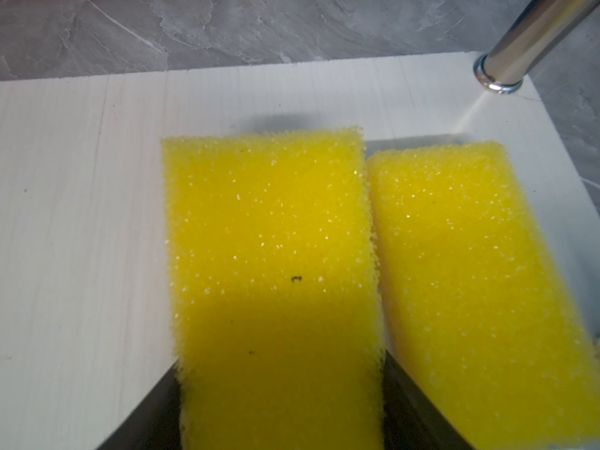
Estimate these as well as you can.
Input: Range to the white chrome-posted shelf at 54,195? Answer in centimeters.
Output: roughly 12.5cm
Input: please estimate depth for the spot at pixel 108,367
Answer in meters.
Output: roughly 0.106m
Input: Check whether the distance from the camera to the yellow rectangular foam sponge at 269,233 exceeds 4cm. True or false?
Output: true
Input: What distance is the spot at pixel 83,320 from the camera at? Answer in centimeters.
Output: roughly 11.0cm
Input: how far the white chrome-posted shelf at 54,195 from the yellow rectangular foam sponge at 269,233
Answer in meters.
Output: roughly 0.127m
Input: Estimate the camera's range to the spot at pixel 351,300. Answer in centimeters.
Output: roughly 8.0cm
